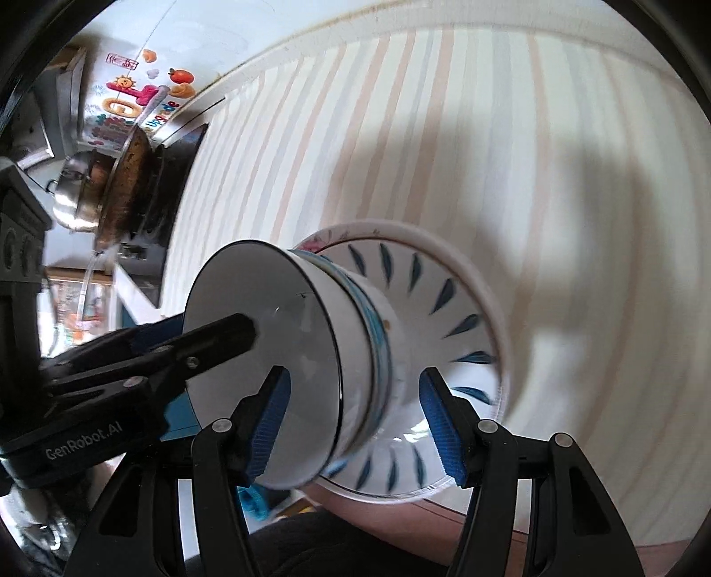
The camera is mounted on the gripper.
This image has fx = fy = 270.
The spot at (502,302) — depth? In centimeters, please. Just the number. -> 16.2
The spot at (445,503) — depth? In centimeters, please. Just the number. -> 16.9
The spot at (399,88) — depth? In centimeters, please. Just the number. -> 20.4
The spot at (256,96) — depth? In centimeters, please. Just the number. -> 33.0
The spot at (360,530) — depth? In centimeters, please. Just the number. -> 21.0
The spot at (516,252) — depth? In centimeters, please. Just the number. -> 15.8
